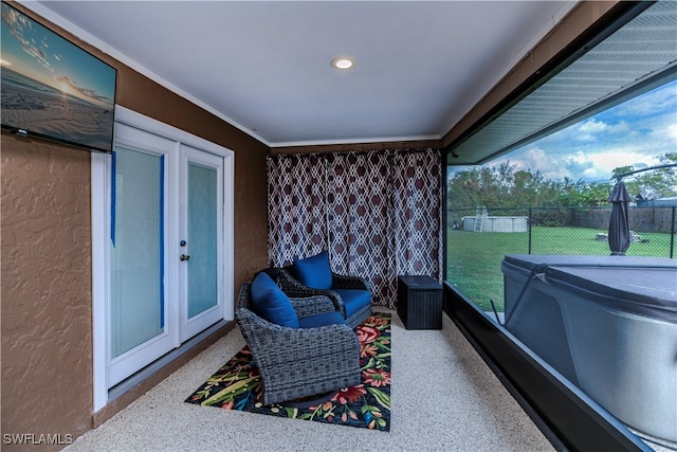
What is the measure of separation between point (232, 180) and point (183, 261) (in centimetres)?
111

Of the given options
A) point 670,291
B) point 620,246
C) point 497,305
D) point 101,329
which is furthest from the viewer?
point 497,305

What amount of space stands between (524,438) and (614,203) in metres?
1.43

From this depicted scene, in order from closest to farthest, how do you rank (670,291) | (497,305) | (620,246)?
(670,291) → (620,246) → (497,305)

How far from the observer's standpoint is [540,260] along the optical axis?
220 cm

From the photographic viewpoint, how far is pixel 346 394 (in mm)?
2139

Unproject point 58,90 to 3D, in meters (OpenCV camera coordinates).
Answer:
(-1.45, -0.70, 1.48)

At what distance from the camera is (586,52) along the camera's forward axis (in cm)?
155

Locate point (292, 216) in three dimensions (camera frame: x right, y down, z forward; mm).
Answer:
(-696, -144, 4316)

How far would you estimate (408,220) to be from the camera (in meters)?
4.04

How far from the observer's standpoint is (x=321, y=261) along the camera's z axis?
11.7ft

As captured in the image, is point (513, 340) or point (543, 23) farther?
point (513, 340)

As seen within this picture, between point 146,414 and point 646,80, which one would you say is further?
point 146,414

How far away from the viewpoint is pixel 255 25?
5.40 feet

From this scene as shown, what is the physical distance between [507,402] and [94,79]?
3.35 meters

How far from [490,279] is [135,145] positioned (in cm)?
341

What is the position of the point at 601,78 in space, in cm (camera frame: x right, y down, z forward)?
(157, -88, 170)

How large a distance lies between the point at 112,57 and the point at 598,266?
132 inches

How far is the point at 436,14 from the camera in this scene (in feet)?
5.10

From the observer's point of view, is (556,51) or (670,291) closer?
(670,291)

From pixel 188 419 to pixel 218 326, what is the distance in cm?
137

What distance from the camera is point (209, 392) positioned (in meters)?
2.17

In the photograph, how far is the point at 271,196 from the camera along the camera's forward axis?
4352 mm
